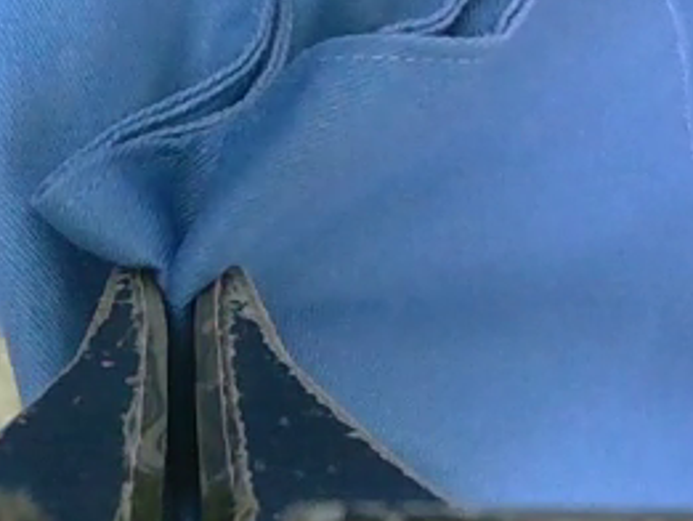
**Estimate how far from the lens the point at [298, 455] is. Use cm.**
8.5 centimeters

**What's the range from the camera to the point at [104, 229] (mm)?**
140 millimeters

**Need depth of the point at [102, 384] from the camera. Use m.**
0.098 meters

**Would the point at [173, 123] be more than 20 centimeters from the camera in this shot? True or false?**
false

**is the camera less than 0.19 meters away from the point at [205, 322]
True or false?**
true

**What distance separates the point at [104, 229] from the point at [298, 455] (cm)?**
6.4 centimeters

